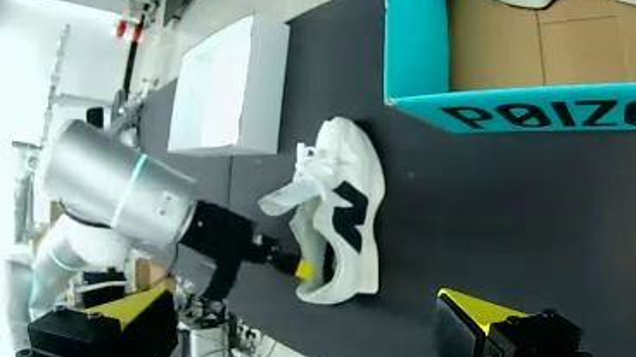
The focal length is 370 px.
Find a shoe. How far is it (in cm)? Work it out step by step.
Location: (336, 190)
Edge pixels: (303, 145), (366, 293)
Apparent size = √((366 - 303)² + (293 - 145)²) = 161 px
Real size ≈ 25.0 cm
Distance = focal length · real size / apparent size = 370 · 25.0 / 161 = 57.5 cm
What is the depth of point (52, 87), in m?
3.307
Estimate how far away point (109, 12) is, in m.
4.179
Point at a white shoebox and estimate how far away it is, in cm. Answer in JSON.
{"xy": [228, 92], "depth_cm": 92.7}
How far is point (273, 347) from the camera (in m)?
1.876
